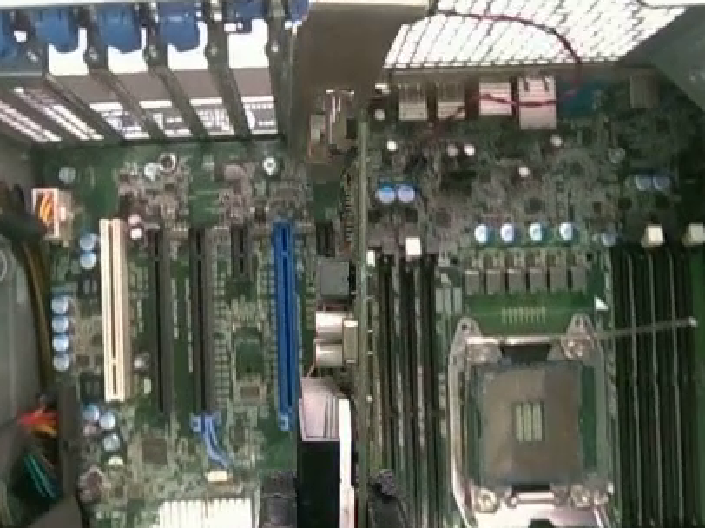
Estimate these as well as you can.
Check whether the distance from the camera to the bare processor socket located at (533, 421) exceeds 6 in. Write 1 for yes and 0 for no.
1
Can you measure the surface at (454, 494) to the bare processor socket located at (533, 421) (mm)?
53 mm
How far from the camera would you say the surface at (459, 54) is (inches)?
11.4 in
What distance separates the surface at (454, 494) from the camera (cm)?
33.2 cm
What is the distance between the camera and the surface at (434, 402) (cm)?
33.1 cm
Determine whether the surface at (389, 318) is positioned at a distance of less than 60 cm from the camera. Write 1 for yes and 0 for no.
1
